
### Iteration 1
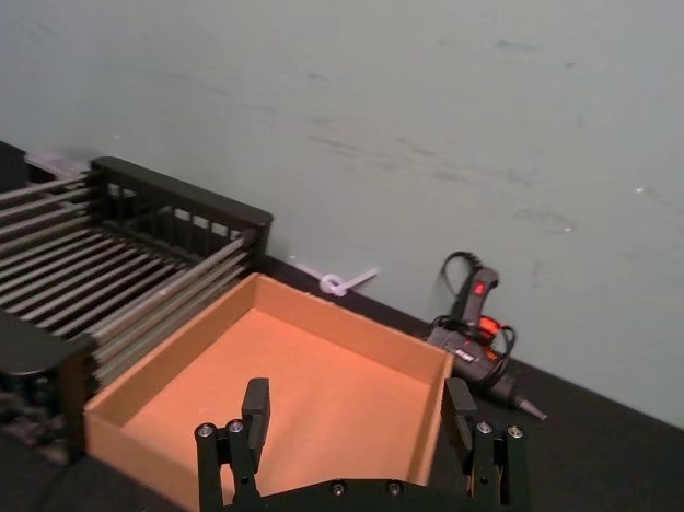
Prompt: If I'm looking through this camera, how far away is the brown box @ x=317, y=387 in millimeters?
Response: Approximately 357 millimetres

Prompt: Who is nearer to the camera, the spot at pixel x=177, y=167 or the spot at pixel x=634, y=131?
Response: The spot at pixel x=634, y=131

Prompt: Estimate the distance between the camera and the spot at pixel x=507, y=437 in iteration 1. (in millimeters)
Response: Approximately 148 millimetres

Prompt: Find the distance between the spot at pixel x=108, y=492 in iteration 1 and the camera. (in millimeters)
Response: Approximately 248 millimetres


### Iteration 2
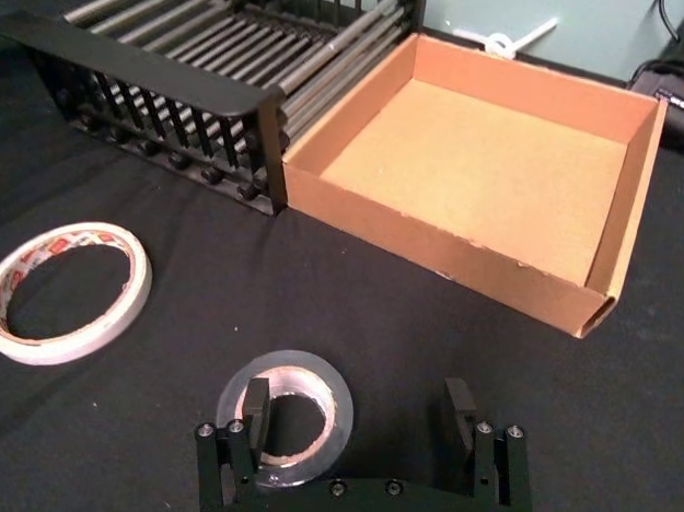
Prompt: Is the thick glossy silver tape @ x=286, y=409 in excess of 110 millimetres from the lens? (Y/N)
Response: Y

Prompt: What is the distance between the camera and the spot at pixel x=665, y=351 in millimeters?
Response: Approximately 227 millimetres

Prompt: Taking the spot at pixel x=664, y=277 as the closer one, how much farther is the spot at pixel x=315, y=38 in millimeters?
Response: Approximately 169 millimetres


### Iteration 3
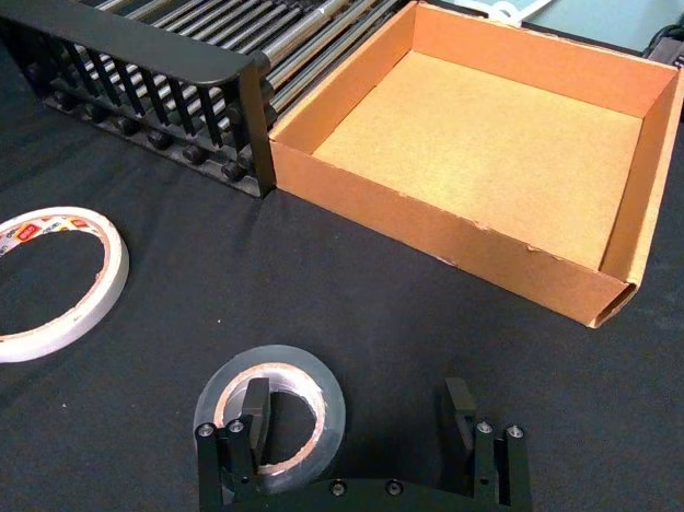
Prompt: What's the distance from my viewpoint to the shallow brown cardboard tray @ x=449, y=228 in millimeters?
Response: Approximately 220 millimetres

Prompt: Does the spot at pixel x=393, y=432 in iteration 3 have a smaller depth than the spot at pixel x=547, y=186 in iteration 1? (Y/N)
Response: Y

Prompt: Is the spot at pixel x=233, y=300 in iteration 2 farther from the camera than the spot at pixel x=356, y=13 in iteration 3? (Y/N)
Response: N


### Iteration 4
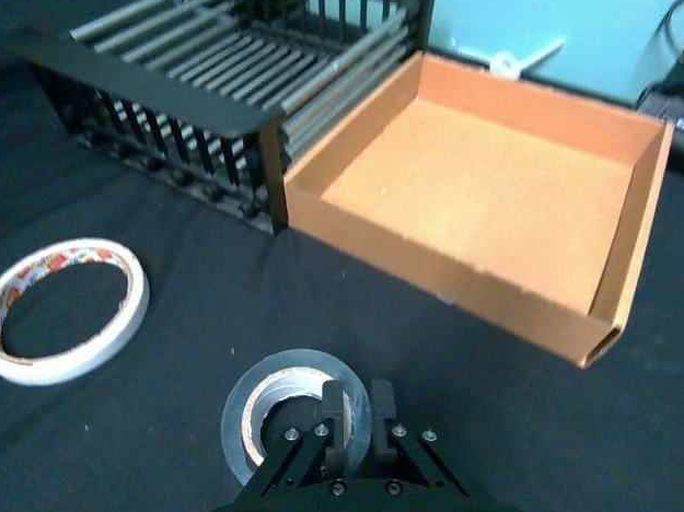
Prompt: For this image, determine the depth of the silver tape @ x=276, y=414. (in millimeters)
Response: Approximately 210 millimetres

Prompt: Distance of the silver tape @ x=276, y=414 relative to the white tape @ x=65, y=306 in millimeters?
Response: Approximately 148 millimetres

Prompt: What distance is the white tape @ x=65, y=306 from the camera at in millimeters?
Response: Approximately 254 millimetres


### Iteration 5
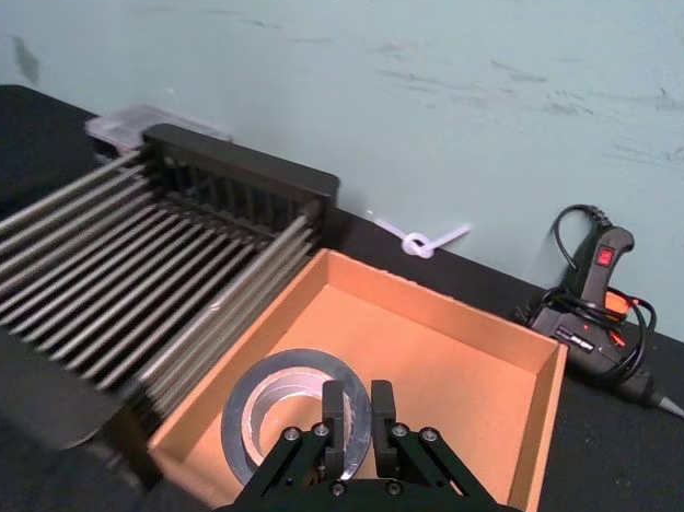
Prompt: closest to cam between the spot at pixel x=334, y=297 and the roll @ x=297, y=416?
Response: The roll @ x=297, y=416

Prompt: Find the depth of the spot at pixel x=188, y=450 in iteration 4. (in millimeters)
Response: Approximately 202 millimetres

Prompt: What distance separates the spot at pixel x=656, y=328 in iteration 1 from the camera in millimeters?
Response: Approximately 383 millimetres

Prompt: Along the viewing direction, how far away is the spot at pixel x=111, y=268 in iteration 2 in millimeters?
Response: Approximately 267 millimetres

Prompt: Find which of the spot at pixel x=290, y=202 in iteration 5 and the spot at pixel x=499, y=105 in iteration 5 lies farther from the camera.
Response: The spot at pixel x=290, y=202 in iteration 5

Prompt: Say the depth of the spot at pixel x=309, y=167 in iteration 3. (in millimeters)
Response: Approximately 244 millimetres

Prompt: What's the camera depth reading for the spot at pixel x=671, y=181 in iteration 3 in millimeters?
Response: Approximately 275 millimetres

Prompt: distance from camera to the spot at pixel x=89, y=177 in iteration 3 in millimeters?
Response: Approximately 286 millimetres

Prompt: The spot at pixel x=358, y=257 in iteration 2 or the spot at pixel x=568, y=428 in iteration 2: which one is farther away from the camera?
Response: The spot at pixel x=358, y=257 in iteration 2

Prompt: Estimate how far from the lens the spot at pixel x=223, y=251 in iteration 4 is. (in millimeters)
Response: Approximately 282 millimetres

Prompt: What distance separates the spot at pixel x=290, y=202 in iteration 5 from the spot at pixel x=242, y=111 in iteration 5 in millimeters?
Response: Approximately 177 millimetres

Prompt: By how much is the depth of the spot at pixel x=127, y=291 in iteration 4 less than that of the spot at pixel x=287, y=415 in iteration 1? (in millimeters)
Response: 74 millimetres

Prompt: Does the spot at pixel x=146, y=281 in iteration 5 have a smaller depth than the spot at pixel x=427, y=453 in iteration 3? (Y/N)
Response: N

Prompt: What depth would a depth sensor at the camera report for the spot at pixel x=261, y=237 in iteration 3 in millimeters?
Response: Approximately 252 millimetres

